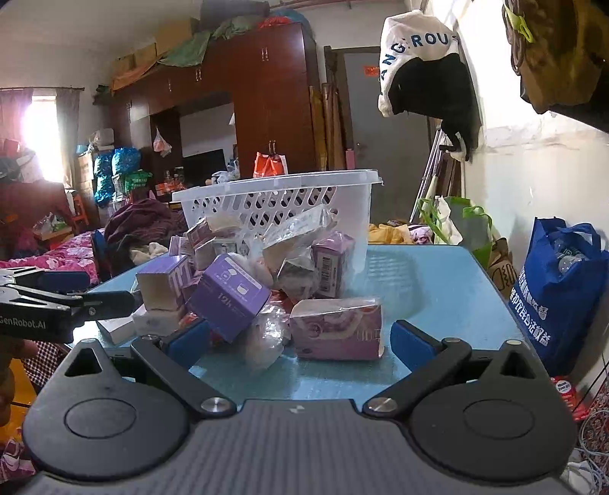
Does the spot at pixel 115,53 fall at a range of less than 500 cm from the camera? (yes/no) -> Yes
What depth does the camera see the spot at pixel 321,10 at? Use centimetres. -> 235.8 cm
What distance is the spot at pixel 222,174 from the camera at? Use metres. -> 2.855 m
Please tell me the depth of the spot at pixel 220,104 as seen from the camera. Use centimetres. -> 288.9 cm
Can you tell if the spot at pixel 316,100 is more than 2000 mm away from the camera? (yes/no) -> Yes
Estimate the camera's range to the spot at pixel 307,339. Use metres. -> 0.203 m
